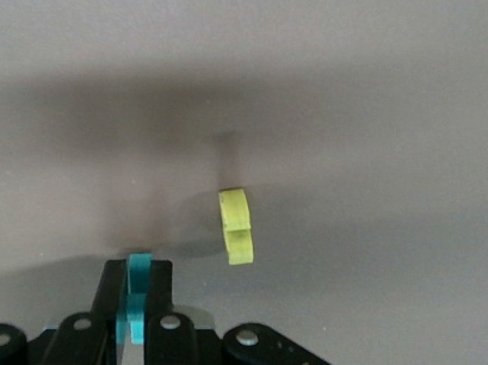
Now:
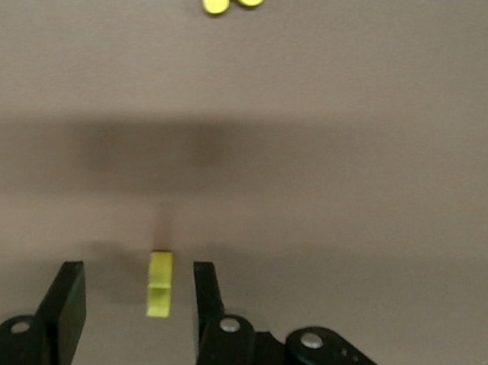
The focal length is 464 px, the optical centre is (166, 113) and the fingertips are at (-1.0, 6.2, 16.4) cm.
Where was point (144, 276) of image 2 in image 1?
[217, 220]
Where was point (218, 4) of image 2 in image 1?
out of view
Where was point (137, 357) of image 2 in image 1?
[223, 312]
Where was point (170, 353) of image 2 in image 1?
[257, 303]
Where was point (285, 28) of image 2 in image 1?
out of view
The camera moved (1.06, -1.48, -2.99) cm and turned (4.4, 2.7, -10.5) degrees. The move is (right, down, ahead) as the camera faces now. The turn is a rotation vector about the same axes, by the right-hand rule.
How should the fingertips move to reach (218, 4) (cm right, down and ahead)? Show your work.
Same point in image 1: out of view, so can't triangulate
Depth ≈ 16.8 cm
Right of the camera = (x - centre x) * depth / focal length = (218 - 166) * 16.8 / 464 = 1.9 cm
Down from the camera = (y - centre y) * depth / focal length = (4 - 113) * 16.8 / 464 = -3.9 cm
Offset = (right, down, depth) - fingertips = (1.9, -3.9, 16.8) - (-1.0, 6.2, 16.4) = (2.9, -10.1, 0.4) cm
Would closing now pinch that exact spot? no
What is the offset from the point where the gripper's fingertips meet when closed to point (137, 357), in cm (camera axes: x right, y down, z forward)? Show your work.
Same point in image 1: (223, 312)
Lens distortion: small
With the camera's turn undone = (223, 312) rotated by (-4.4, -2.7, 10.5) degrees = (161, 360)
Disparity in x = 161 - 137 = 24 px
Pixels from centre = 161 - 166 = -5 px
Depth = (focal length * move right - pixels from centre * move ahead) / disparity = (464 * 1.06 - (-5) * (-2.99)) / 24 = (491.84 - 14.95) / 24 = 476.89 / 24 = 19.9 cm
Right of the camera = (x - centre x) * depth / focal length = (137 - 166) * 19.9 / 464 = -1.2 cm
Down from the camera = (y - centre y) * depth / focal length = (357 - 113) * 19.9 / 464 = 10.5 cm
Offset = (right, down, depth) - fingertips = (-1.2, 10.5, 19.9) - (-1.0, 6.2, 16.4) = (-0.2, 4.3, 3.5) cm
Would closing now pinch that exact spot? no
